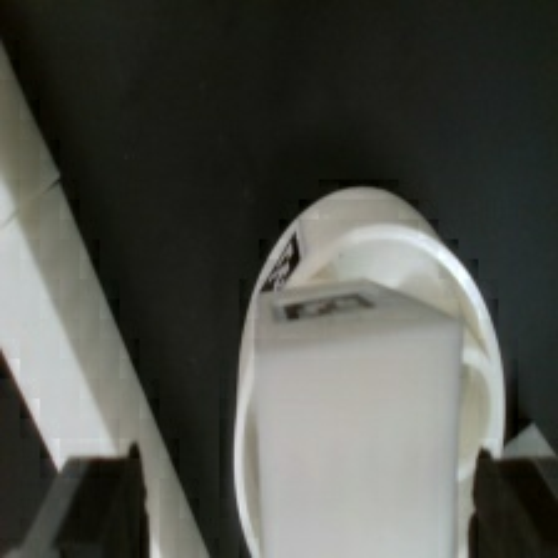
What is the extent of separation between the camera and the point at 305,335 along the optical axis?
0.225ft

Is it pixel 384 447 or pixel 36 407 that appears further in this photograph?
pixel 36 407

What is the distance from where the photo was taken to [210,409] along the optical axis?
0.171 m

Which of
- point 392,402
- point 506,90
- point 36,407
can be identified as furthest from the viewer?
point 506,90

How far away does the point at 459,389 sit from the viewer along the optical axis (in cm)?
6.9

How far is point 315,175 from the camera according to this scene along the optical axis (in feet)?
0.511

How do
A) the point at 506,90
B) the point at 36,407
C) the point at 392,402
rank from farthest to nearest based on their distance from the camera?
the point at 506,90, the point at 36,407, the point at 392,402

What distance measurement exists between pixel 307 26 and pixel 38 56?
0.316ft

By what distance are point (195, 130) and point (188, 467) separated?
84mm

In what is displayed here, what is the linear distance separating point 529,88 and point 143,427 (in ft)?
0.564

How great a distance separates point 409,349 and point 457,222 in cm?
11.2

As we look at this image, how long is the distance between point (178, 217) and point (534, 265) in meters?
0.151

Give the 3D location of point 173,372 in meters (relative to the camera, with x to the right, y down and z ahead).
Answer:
(-0.047, 0.023, 0.167)

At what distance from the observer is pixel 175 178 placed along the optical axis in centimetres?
15.2

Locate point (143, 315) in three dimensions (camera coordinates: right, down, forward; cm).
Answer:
(-5.7, 0.9, 16.1)

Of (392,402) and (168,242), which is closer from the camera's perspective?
(392,402)

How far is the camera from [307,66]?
148 mm

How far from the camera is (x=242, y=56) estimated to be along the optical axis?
0.477 feet

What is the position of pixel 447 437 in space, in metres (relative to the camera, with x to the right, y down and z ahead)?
(0.029, 0.016, 0.069)

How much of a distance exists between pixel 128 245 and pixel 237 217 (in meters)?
0.043

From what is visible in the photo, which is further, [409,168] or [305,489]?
[409,168]

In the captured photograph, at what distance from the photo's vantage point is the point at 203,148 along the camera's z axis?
15.0 cm

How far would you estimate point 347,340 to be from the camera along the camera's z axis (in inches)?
2.56
